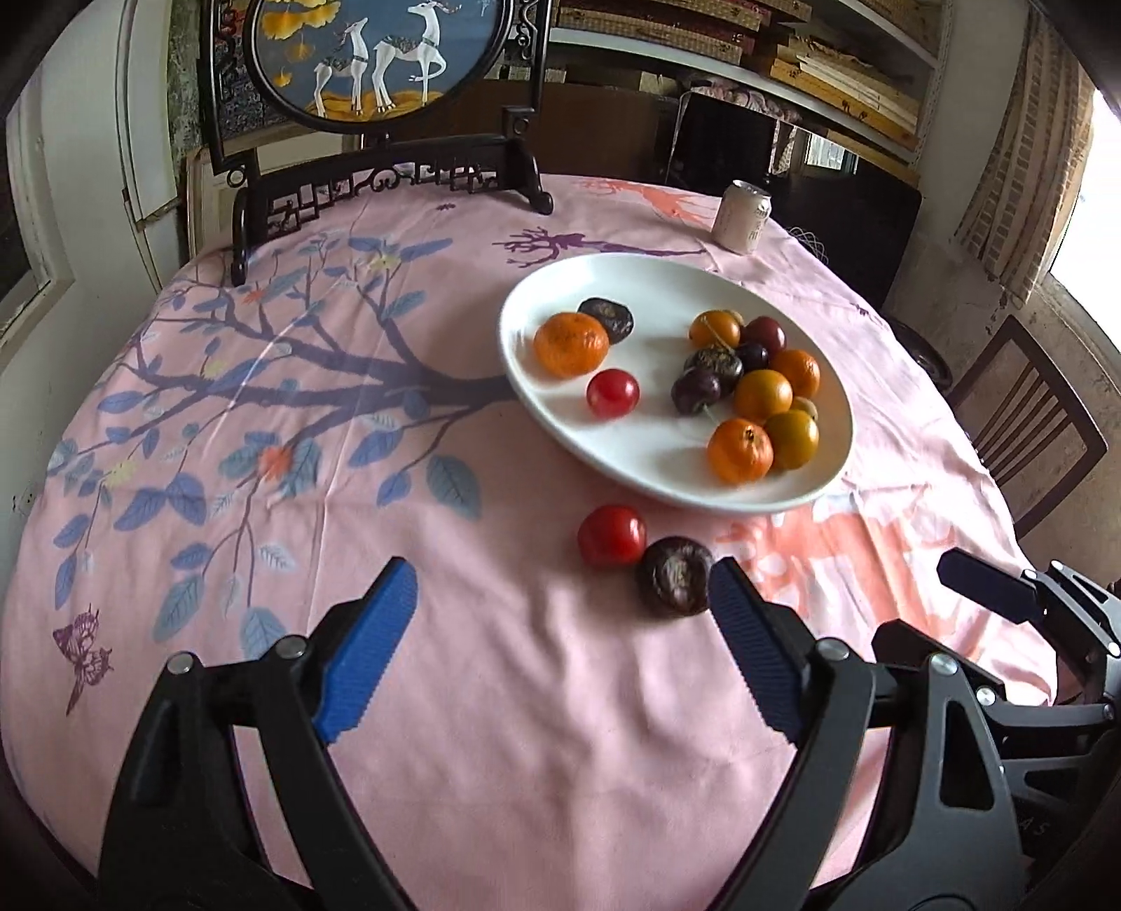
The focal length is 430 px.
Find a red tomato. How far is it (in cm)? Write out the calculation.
Location: (611, 393)
Edges: (587, 402), (638, 385)
Span in the image = √((638 − 587)² + (402 − 385)²) = 54 px
True span ≈ 3.1 cm
Distance from the camera = focal length × true span ÷ span in the image = 430 × 3.1 ÷ 54 = 24.7 cm
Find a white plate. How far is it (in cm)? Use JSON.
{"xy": [554, 421], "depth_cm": 20.7}
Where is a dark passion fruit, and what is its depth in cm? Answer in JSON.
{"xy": [675, 577], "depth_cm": 18.4}
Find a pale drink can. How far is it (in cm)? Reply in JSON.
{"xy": [741, 216], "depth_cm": 44.6}
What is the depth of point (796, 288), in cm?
42.1
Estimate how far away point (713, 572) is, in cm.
11.5
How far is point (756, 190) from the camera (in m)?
0.44
